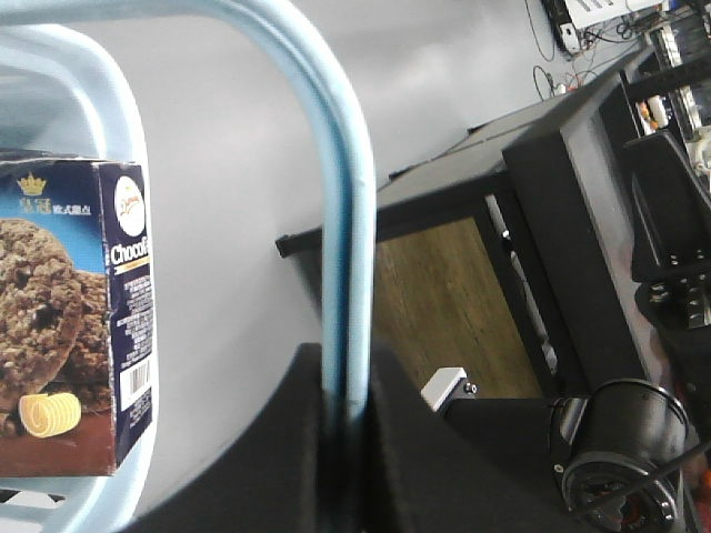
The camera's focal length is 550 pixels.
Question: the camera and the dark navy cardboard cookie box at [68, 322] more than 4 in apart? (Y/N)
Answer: Y

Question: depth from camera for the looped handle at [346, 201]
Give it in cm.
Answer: 9 cm

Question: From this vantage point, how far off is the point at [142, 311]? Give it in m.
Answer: 0.22 m

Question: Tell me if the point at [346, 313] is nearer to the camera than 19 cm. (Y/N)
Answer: Y

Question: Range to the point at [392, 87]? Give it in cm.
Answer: 208 cm

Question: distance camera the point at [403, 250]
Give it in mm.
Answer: 1217 mm

